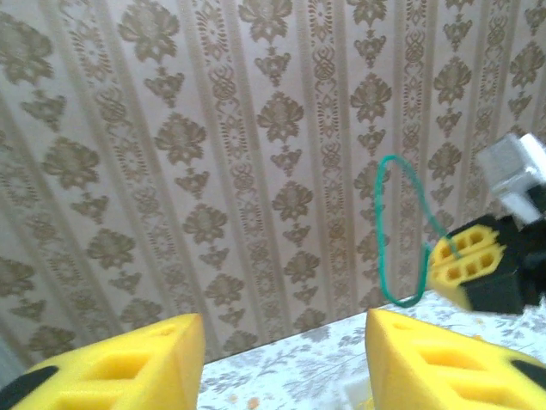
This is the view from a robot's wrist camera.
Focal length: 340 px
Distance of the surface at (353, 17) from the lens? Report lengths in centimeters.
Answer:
Close to 44.1 cm.
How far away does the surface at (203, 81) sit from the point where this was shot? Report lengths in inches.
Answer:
The depth is 16.9 in.
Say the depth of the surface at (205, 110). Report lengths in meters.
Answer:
Depth: 0.445 m.
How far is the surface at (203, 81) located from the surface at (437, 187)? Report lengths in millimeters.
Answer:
approx 444 mm
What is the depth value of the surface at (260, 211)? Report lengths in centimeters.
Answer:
About 53.2 cm.
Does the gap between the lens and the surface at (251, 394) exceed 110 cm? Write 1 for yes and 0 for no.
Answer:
0
